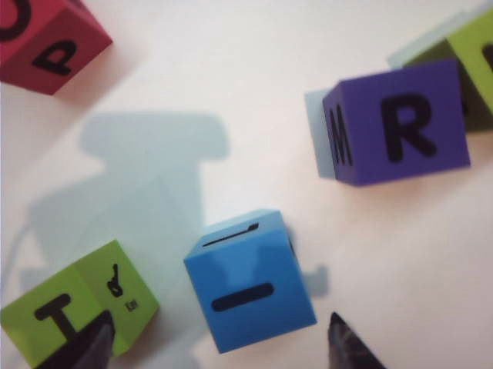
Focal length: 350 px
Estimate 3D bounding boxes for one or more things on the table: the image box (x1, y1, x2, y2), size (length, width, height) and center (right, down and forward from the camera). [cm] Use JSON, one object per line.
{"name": "purple cube", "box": [323, 59, 470, 185], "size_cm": [5.2, 4.7, 5.1], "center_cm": [7.0, -2.9, 17.9]}
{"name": "blue cube", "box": [184, 210, 316, 353], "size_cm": [5.1, 5.0, 5.1], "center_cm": [0.3, 4.7, 19.0]}

